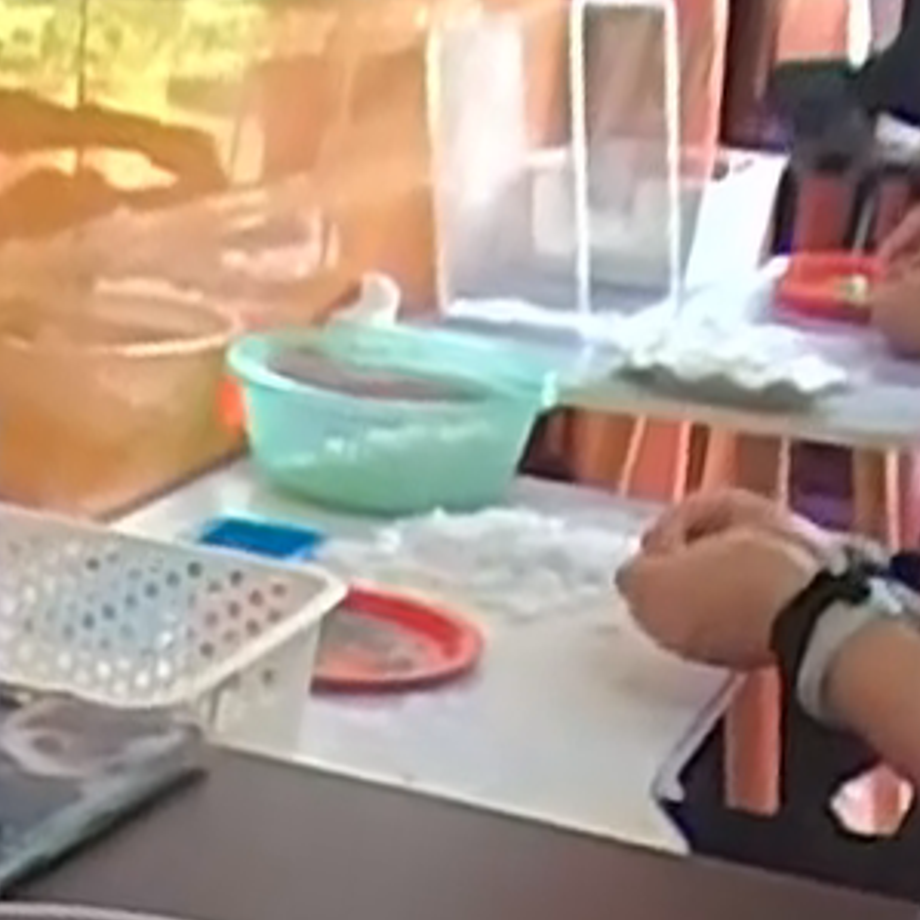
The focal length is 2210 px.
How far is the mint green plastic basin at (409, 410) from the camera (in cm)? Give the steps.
Endpoints: (232, 378), (554, 378)
Physical span ≈ 25.2 cm
Apparent span = 554 - 232 = 322 px
Depth = focal length × physical span / apparent span = 2210 × 25.2 / 322 = 173.0 cm
